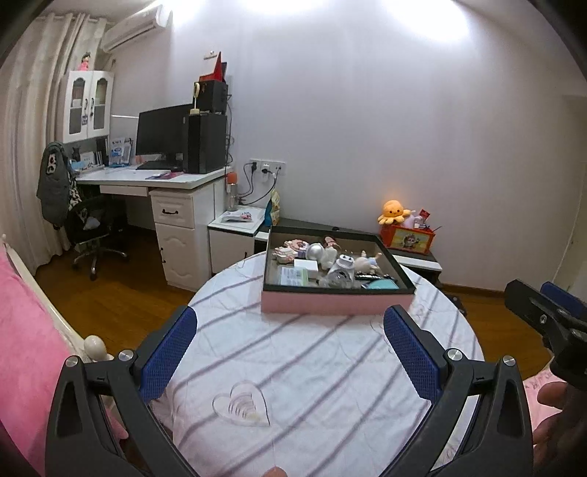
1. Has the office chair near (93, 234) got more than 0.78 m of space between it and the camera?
yes
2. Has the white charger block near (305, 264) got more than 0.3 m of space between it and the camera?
yes
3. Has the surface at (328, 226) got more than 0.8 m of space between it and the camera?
yes
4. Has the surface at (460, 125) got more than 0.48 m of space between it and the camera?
yes
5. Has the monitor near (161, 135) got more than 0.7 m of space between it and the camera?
yes
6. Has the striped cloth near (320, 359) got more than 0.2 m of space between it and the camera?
yes
